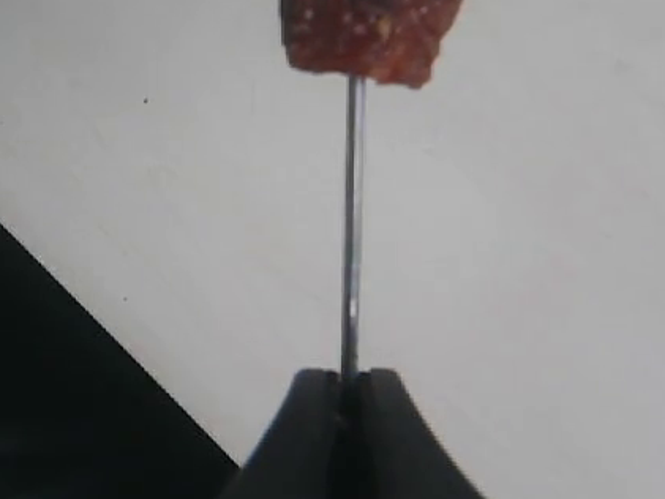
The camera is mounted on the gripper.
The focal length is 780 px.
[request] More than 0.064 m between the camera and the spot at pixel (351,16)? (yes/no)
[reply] yes
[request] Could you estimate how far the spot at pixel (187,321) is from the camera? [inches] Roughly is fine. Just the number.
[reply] 13
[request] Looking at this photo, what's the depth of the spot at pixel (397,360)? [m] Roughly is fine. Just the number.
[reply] 0.29
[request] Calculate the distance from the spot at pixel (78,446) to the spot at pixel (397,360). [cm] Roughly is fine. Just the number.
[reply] 22
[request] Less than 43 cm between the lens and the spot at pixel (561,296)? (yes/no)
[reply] yes
